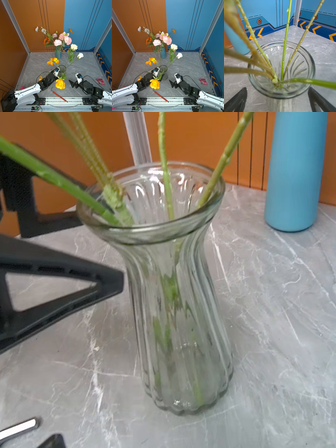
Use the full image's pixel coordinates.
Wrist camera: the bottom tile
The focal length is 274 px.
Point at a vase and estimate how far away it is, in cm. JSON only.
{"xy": [180, 317], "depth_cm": 21.8}
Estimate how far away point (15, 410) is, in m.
0.315
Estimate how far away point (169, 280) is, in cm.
19.5
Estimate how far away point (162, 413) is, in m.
0.298
